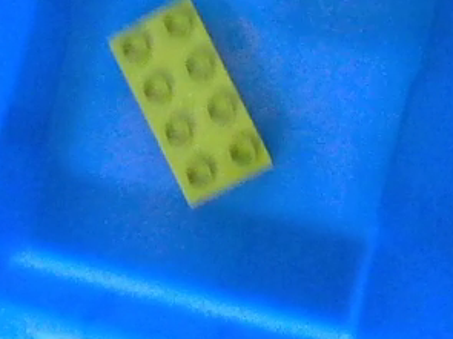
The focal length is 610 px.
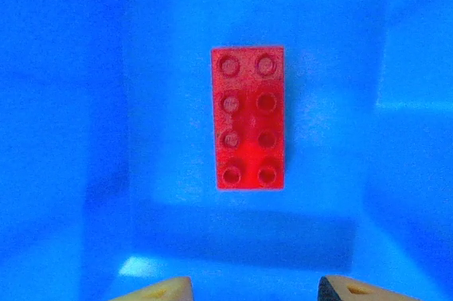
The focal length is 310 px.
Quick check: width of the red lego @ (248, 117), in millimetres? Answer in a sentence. That'd be about 32 millimetres.
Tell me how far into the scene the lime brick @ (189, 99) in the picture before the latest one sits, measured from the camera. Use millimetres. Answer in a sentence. Its depth is about 204 millimetres.
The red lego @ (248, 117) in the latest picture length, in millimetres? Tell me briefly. 64 millimetres, roughly.
